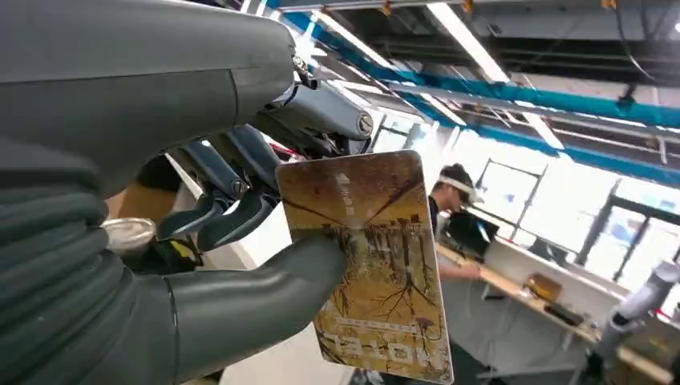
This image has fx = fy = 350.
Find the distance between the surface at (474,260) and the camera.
~280.8cm.
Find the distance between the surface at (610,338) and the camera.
~152.3cm.
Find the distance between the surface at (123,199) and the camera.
~89.5cm.
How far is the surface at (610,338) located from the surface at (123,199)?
~196.7cm.
